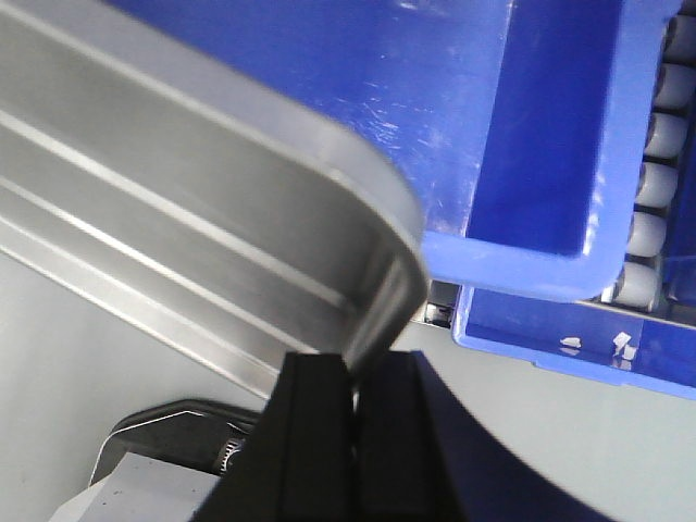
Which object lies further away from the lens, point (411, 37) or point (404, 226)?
point (411, 37)
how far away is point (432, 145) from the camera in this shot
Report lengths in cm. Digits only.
36.8
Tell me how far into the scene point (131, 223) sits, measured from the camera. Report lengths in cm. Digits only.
18.1
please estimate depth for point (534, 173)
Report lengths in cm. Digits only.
27.2
